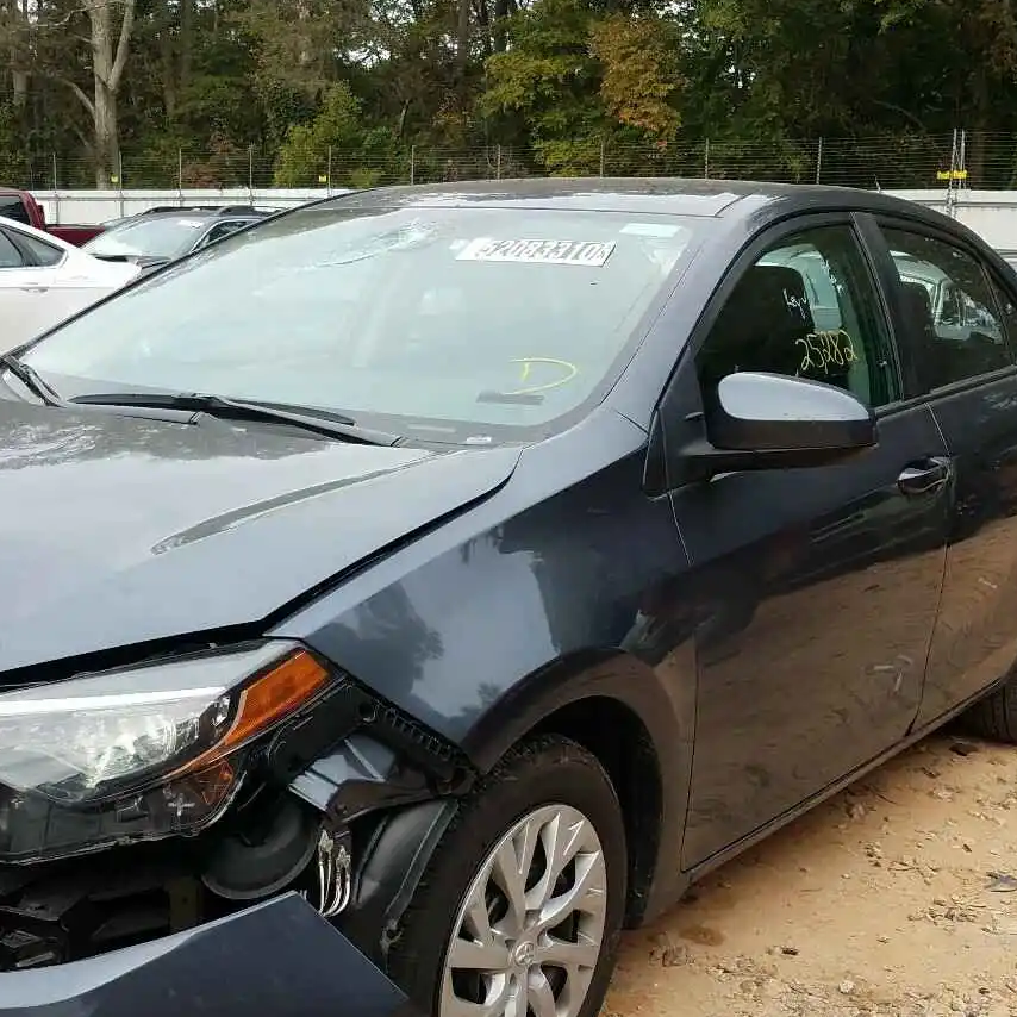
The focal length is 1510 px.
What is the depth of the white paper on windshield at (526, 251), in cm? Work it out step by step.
Opposite edges: (459, 250), (611, 254)
True size: about 32.5 cm
Size in pixels = sqrt((611 - 459)^2 + (254 - 250)^2) = 152 px
Distance = focal length * true size / size in pixels = 1510 * 32.5 / 152 = 322.9 cm
